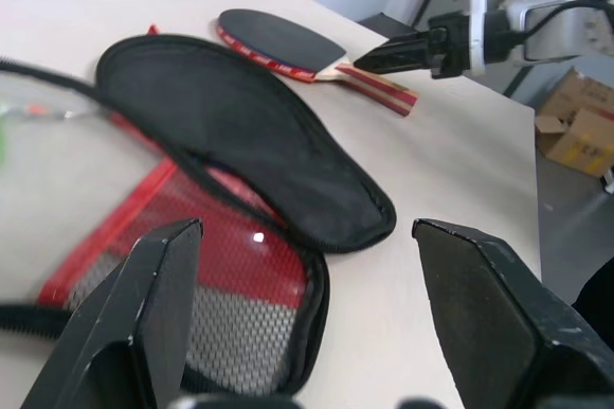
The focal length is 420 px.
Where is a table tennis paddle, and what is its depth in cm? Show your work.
Location: (292, 51)
Edge pixels: (218, 21), (416, 100)
Span in the image = √((416 - 218)² + (100 - 21)²) = 213 px
Real span ≈ 24.6 cm
Depth = focal length × real span / span in the image = 420 × 24.6 / 213 = 48.5 cm
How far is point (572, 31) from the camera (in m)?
0.345
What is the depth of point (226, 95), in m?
0.357
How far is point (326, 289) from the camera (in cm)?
22.4
